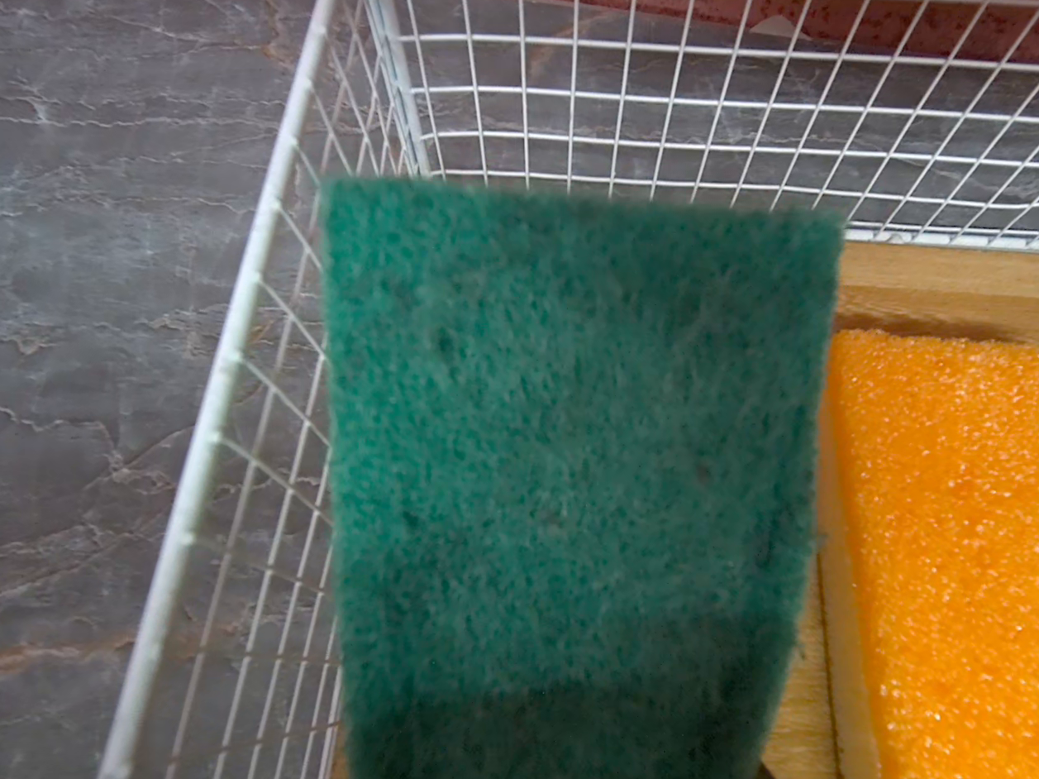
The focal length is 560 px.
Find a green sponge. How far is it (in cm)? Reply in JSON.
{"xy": [580, 356], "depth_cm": 7.2}
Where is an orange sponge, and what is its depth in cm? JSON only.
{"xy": [1032, 738], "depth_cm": 11.3}
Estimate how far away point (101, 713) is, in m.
0.142
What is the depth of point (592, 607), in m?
0.075
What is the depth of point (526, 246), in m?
0.070
